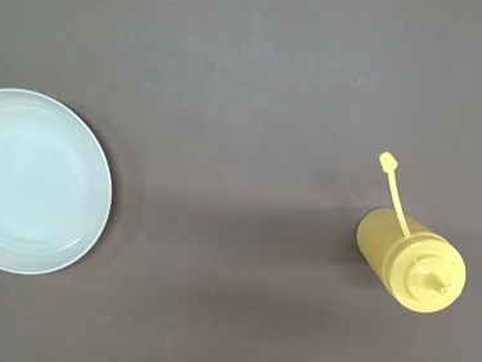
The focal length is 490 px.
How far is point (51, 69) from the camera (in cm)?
51.9
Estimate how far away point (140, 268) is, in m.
0.57
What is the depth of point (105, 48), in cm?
51.3
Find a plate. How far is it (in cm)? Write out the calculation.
Pixel: (20, 182)
Opposite edges: (20, 89), (20, 272)
Size in pixels = 272 − 89 = 183 px
Actual size ≈ 20.0 cm
Distance = focal length × actual size / size in pixels = 490 × 20.0 / 183 = 53.6 cm
